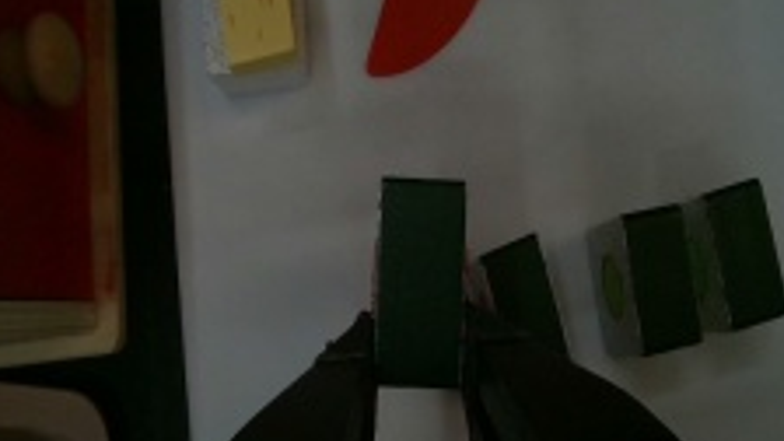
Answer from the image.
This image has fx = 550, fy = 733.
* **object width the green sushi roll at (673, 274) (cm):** 3.5
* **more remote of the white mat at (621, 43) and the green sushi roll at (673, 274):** white mat
